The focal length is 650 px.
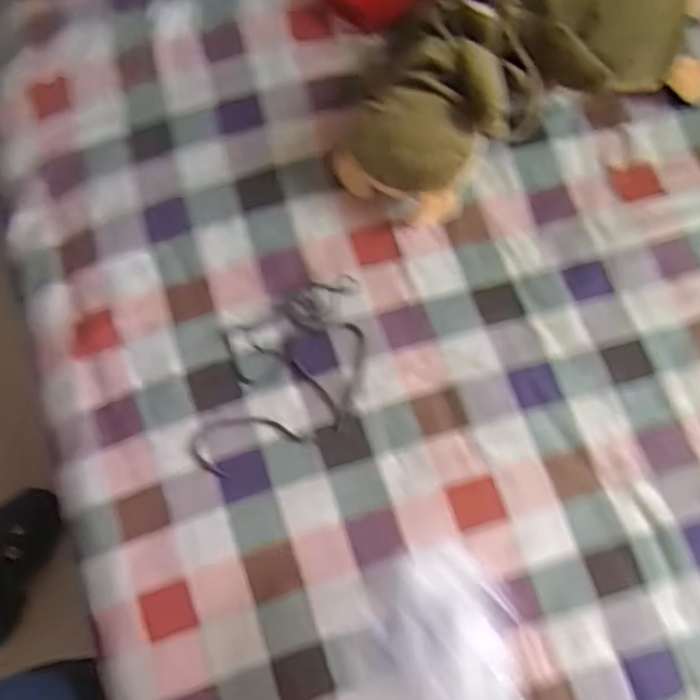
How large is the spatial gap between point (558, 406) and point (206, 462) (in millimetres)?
358

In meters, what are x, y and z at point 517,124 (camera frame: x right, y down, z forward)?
(0.193, -0.259, 0.750)

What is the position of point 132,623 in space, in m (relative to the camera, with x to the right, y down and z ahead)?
(-0.204, 0.259, 0.623)

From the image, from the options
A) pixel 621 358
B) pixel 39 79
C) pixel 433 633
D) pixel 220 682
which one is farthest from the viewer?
pixel 39 79

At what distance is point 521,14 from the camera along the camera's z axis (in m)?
0.69

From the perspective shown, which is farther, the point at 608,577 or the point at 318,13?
the point at 318,13

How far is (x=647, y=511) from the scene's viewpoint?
2.049 feet

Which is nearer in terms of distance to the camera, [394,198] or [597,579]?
[597,579]

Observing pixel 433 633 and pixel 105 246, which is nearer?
pixel 433 633

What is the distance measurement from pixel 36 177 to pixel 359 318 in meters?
0.39

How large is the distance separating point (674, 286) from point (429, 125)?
313mm

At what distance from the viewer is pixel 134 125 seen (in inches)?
28.50

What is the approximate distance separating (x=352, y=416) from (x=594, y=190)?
367mm

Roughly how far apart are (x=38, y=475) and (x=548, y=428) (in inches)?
30.72

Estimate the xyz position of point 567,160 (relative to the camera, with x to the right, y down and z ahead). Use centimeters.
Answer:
(25.0, -21.7, 74.6)

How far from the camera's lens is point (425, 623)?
0.54 metres

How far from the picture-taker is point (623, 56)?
0.68 metres

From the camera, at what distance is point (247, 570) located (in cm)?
62.7

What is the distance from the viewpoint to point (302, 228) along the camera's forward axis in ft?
2.33

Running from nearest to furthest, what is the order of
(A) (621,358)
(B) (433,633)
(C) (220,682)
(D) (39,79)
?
1. (B) (433,633)
2. (C) (220,682)
3. (A) (621,358)
4. (D) (39,79)

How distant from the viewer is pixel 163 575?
629 millimetres

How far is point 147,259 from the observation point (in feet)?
2.29

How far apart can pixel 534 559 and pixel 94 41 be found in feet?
2.37
